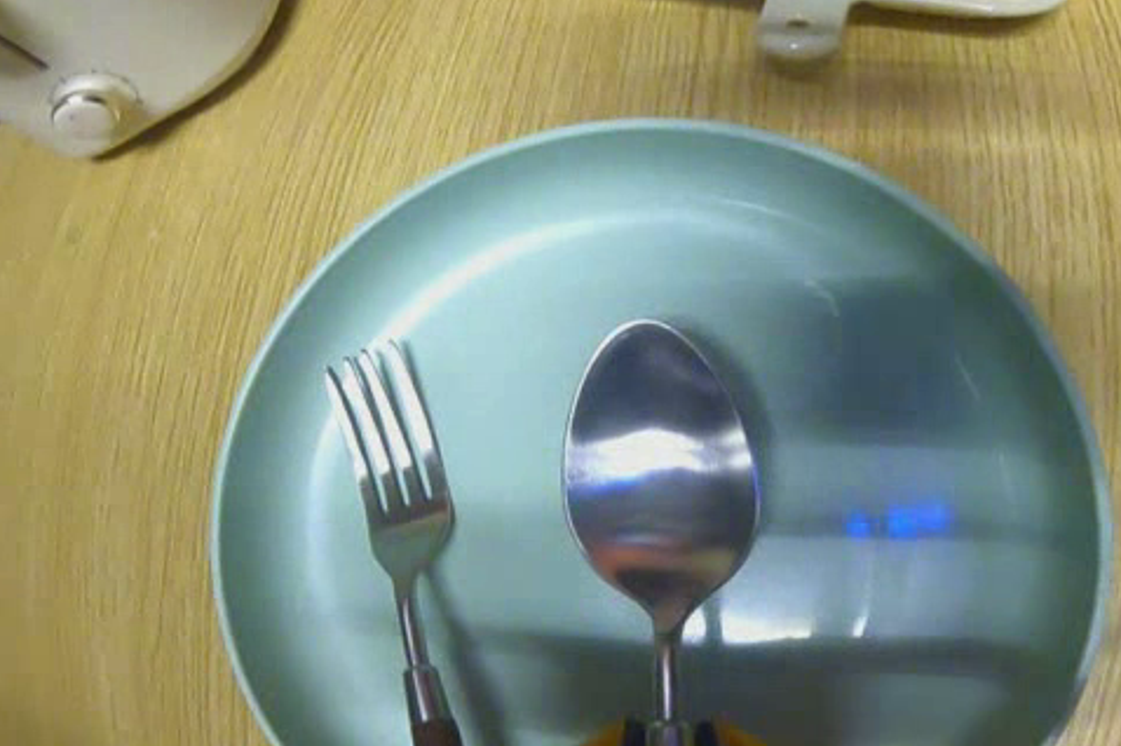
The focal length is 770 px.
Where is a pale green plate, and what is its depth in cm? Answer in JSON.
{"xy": [889, 646], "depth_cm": 16.4}
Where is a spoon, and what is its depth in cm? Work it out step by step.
Pixel: (660, 470)
Endpoints: (601, 572), (756, 520)
Span in pixels = √((756 − 601)² + (572 − 520)²) = 163 px
Real span ≈ 3.5 cm
Depth = focal length × real span ÷ span in pixels = 770 × 3.5 ÷ 163 = 16.5 cm
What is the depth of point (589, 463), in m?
0.162
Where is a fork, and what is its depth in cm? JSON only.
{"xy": [378, 399], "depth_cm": 19.1}
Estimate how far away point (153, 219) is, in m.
0.238
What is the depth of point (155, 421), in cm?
21.8
